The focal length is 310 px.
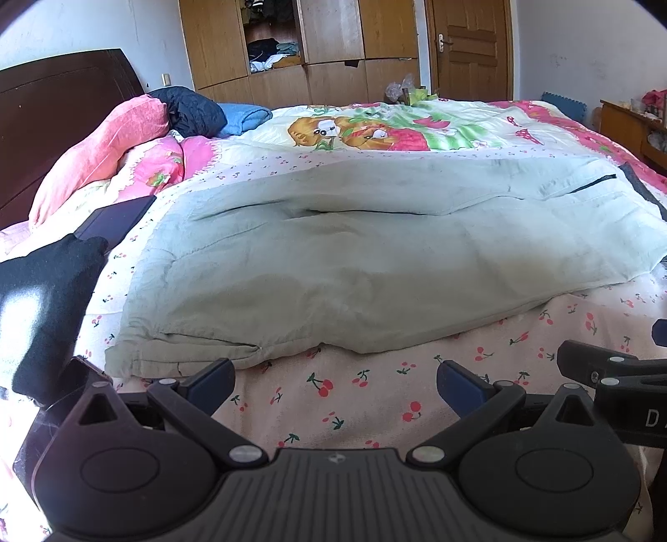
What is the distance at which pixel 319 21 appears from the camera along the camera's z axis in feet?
5.12

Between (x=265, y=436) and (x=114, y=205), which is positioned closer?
(x=265, y=436)

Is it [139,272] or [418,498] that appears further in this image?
[139,272]

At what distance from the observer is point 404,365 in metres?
0.20

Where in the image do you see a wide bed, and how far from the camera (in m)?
(375, 400), 0.186 m

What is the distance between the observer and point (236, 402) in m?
0.20

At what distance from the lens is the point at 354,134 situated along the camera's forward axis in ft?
2.25

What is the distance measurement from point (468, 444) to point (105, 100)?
1.41m

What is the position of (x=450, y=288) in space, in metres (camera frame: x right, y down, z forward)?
(0.097, 0.000, 0.251)

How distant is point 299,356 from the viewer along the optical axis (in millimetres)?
216

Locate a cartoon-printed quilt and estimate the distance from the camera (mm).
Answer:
(375, 124), 704 mm

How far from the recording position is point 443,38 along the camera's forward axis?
2.02 m

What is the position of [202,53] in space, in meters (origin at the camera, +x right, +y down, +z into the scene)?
(-0.975, -1.727, 1.650)

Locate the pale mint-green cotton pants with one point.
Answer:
(333, 259)

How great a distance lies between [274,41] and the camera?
76.82 inches

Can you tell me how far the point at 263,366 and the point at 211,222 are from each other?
0.23 metres

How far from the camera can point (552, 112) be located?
3.337ft

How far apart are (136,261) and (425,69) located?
293.9 cm

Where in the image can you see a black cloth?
[45, 300]

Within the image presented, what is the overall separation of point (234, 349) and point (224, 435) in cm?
16.4
